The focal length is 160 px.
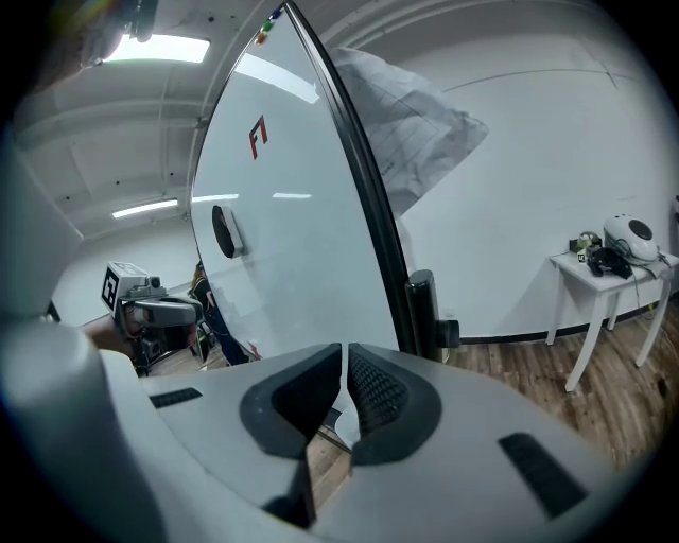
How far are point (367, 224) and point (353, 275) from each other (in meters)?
0.054

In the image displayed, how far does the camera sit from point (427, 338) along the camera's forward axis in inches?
4.69

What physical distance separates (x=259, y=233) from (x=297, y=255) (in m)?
0.105

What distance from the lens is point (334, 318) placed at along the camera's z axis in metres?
0.200

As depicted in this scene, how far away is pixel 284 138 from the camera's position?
163 mm

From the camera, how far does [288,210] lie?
0.636ft

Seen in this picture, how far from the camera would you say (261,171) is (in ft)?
0.679

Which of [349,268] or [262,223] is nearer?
[349,268]

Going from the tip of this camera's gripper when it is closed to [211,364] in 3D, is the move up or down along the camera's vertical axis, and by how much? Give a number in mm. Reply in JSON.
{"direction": "down", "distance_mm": 1666}

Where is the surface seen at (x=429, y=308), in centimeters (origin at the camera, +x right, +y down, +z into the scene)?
(6.8, 3.1, 11.3)

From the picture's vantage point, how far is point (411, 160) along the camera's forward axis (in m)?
0.127

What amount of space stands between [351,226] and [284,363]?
12.2 cm

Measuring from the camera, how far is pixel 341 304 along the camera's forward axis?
0.186 m

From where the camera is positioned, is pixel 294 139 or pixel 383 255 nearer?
pixel 383 255

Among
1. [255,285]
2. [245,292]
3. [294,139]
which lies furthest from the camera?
[245,292]

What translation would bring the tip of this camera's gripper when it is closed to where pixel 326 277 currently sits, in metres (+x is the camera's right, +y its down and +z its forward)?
(-0.011, -0.042, 0.081)

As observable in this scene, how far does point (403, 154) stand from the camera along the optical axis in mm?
127

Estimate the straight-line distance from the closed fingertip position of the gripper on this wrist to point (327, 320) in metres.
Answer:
0.106

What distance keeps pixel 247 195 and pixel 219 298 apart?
2.565 feet

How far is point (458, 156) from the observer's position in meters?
0.106

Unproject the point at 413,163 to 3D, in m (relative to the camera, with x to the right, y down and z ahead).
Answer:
(0.067, -0.098, 0.127)

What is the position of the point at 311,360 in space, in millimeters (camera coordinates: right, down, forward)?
(-17, 50, 79)

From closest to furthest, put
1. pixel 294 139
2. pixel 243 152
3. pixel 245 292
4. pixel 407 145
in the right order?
pixel 407 145 < pixel 294 139 < pixel 243 152 < pixel 245 292

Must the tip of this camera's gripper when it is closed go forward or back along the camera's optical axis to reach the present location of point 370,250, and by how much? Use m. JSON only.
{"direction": "forward", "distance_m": 0.036}

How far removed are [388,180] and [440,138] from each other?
0.063 metres

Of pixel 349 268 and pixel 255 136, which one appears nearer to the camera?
pixel 349 268

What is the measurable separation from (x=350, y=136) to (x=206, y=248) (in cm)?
84.3
